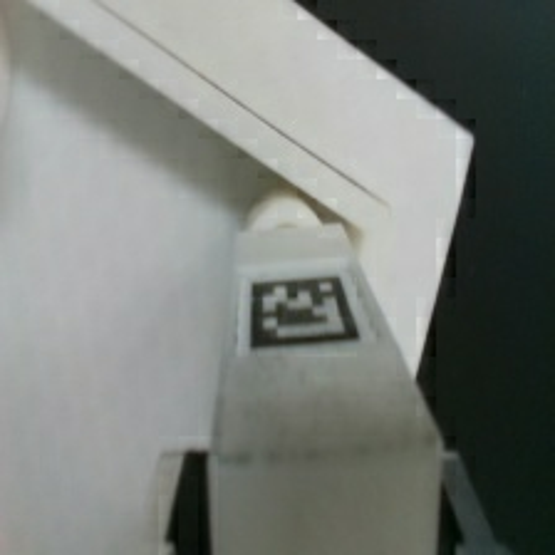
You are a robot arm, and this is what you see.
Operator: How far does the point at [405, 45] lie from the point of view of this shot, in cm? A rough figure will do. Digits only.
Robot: 14
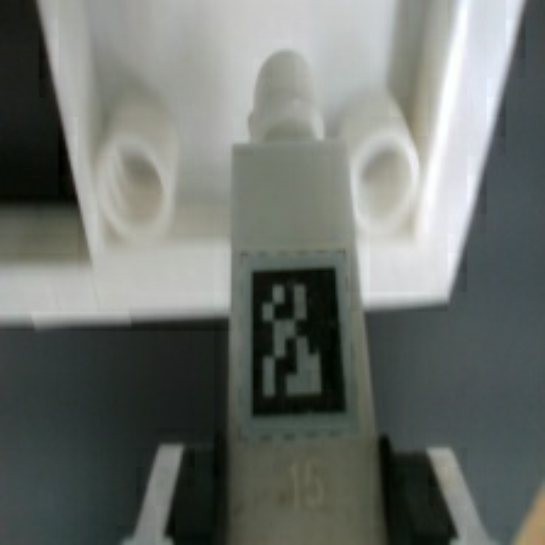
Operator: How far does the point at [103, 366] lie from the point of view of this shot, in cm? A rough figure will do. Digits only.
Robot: 26
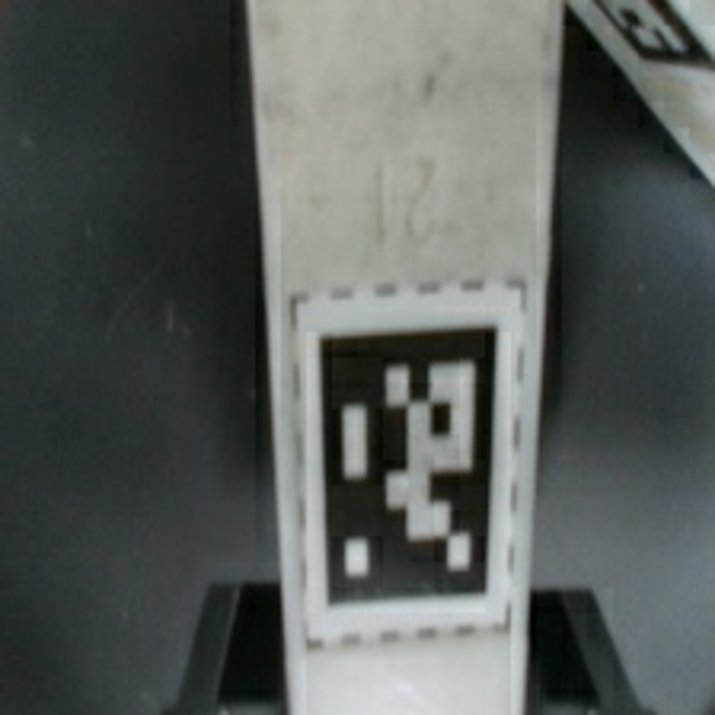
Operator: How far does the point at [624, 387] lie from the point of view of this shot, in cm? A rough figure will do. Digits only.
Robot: 9
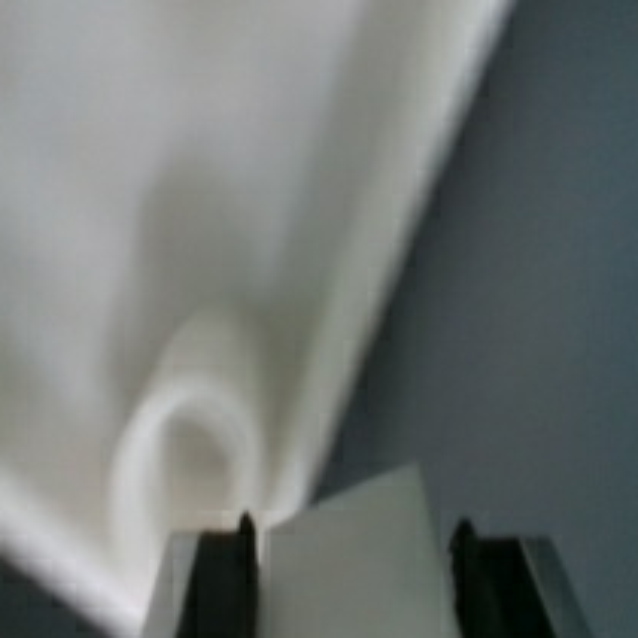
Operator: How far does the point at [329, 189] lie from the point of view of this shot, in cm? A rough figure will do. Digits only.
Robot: 13
